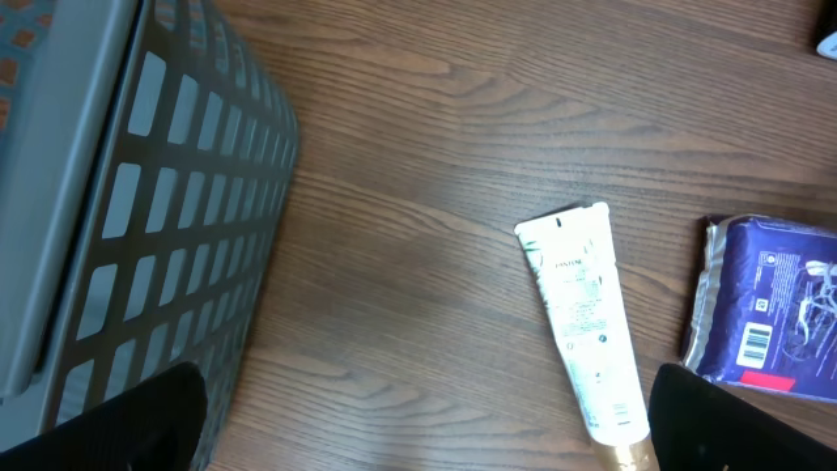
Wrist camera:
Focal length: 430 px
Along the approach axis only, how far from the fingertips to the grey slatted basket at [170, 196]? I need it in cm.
approximately 8.9 cm

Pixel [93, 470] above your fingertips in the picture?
no

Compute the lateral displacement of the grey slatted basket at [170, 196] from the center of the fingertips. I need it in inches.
left by 4.0 in

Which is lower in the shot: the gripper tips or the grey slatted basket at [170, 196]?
the gripper tips

